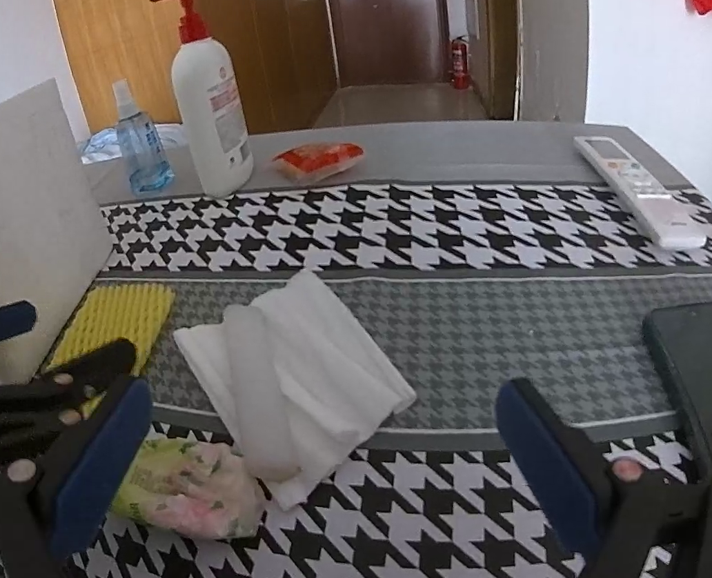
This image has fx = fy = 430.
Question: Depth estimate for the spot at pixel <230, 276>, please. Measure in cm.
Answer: 27.9 cm

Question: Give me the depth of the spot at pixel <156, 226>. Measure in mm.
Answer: 350 mm

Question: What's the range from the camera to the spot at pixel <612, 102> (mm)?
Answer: 1039 mm

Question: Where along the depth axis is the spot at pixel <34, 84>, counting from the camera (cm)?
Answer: 106.5 cm

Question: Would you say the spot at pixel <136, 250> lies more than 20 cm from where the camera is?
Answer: Yes

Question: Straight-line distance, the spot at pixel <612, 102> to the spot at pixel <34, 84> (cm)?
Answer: 197.4 cm

